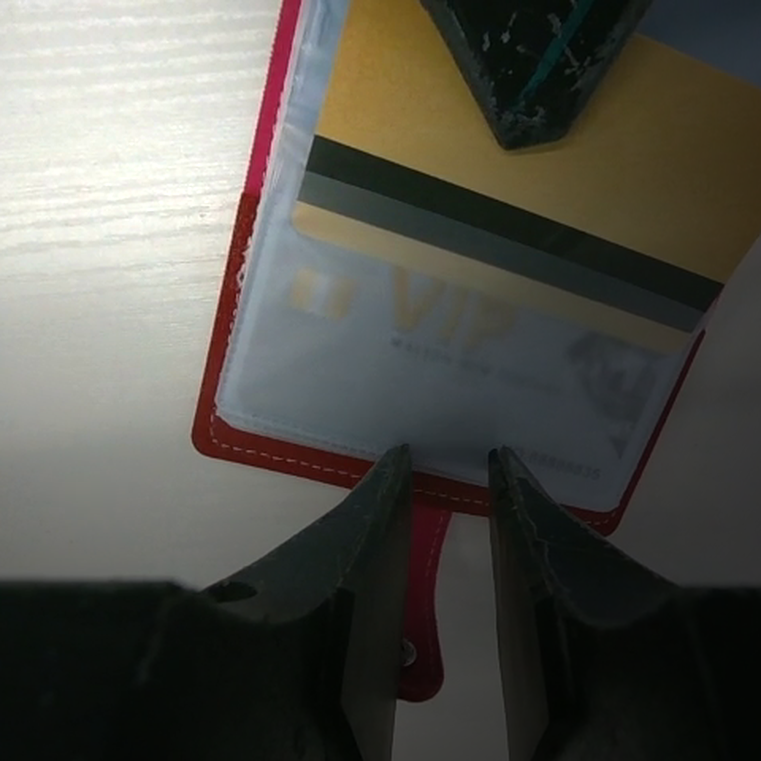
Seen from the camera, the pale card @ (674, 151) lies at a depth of one hundred twenty-one millimetres.
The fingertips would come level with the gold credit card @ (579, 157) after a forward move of twenty-six millimetres.
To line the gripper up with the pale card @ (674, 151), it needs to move forty-one millimetres to the right.
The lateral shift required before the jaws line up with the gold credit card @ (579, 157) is twenty-four millimetres to the right.
